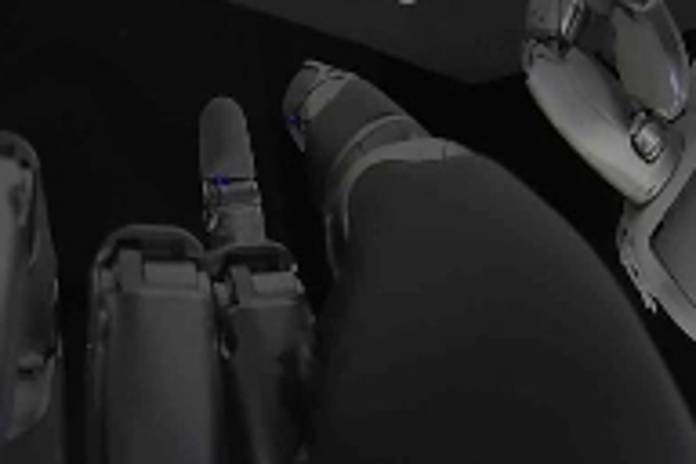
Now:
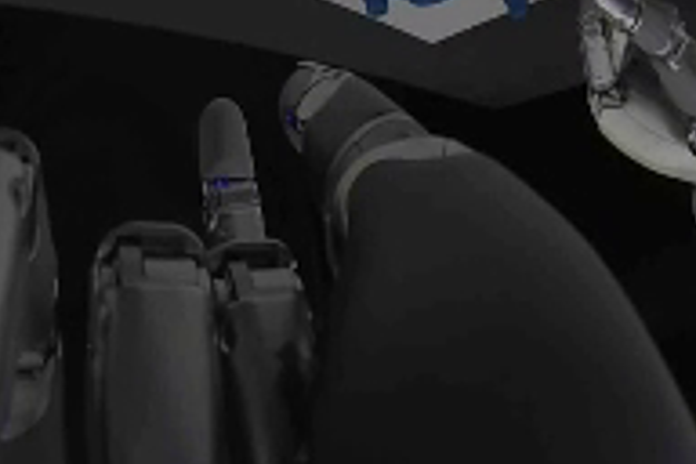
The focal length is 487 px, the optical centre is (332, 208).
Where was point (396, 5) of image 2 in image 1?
out of view
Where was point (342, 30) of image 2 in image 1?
out of view
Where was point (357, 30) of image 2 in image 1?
out of view
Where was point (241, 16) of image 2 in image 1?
out of view
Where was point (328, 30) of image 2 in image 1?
out of view
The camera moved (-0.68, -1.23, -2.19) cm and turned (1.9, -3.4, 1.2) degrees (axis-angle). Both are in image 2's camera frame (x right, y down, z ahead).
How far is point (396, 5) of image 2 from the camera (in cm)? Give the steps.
Same point in image 1: out of view, so can't triangulate
Depth by eye ~ 39.1 cm
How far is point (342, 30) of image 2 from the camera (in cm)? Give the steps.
Same point in image 1: out of view, so can't triangulate
Depth by eye ~ 43.1 cm
